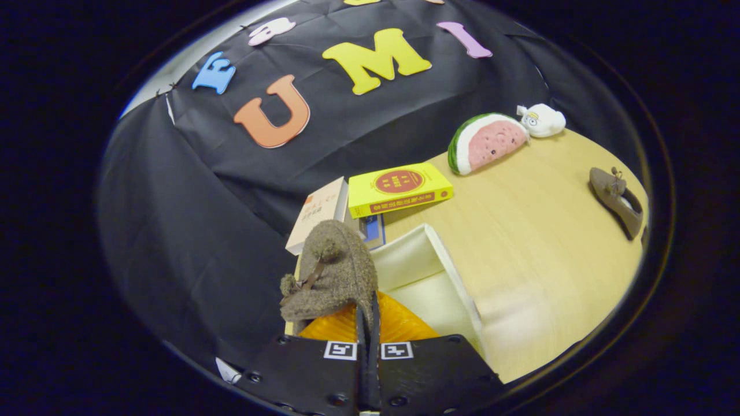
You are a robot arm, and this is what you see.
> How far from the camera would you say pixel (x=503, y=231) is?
about 12.2 in
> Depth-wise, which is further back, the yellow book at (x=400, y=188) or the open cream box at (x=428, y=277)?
the yellow book
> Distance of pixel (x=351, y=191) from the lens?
about 19.4 in
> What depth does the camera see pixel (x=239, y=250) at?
about 27.5 in
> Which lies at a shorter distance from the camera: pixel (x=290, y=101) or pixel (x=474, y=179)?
pixel (x=474, y=179)
